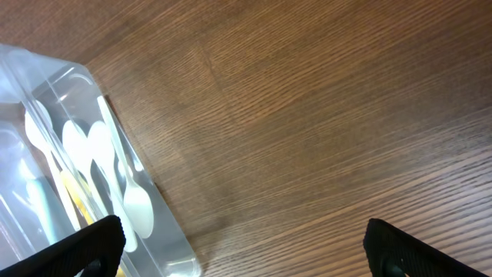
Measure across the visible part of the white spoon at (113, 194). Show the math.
Actual span ≈ 16.2 cm
Endpoints: (94, 122), (129, 252)
Span in the image = √((129 - 94)² + (252 - 122)²) = 135 px
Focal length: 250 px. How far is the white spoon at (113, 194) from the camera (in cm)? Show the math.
Depth = focal length × actual span / span in the image = 250 × 16.2 / 135 = 30.0 cm
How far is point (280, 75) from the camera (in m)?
0.245
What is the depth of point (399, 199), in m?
0.240
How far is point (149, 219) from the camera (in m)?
0.291
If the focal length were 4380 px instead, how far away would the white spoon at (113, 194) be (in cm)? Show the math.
Depth = focal length × actual span / span in the image = 4380 × 16.2 / 135 = 525.6 cm
